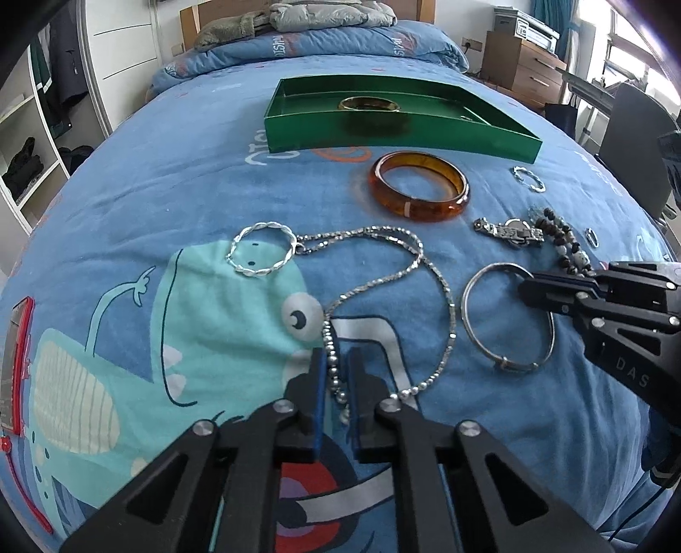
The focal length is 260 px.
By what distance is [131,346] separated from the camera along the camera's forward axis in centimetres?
11.5

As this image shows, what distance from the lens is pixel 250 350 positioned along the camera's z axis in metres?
0.117

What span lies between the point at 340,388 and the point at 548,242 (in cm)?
18.3

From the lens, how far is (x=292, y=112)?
269 mm

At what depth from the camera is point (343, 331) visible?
0.122 meters

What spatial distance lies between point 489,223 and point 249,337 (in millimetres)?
170

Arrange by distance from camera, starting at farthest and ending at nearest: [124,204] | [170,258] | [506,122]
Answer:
1. [506,122]
2. [124,204]
3. [170,258]

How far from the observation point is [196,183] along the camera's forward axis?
7.35 inches

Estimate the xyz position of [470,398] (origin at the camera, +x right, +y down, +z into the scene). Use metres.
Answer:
(0.063, 0.053, 0.104)

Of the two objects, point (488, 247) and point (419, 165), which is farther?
point (419, 165)

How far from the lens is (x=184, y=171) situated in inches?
7.93

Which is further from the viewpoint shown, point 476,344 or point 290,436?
point 476,344

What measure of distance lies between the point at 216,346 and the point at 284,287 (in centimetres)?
4.7

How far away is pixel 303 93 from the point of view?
1.051ft

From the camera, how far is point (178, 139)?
260mm

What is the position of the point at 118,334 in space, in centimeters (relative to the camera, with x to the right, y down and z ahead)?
(-13.5, 3.0, 11.8)

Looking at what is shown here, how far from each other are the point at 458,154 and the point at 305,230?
17.3cm
